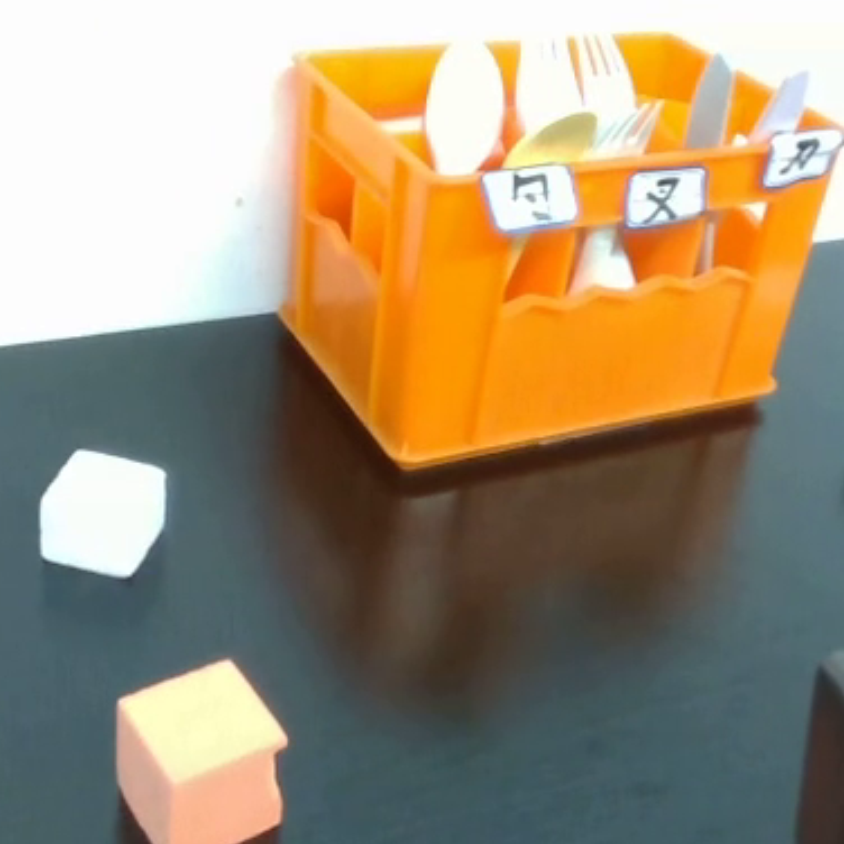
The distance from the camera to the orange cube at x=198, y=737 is 0.383m.
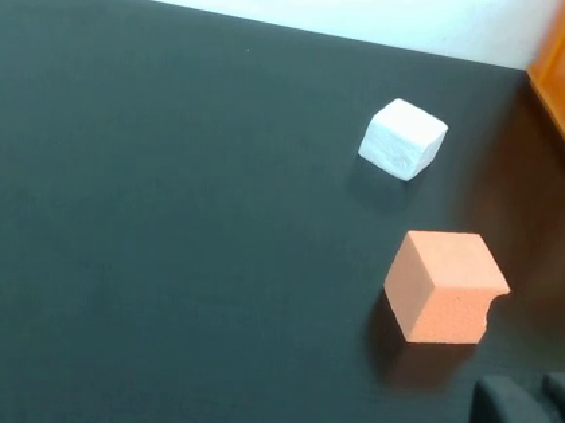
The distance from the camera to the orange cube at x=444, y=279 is 0.349m.
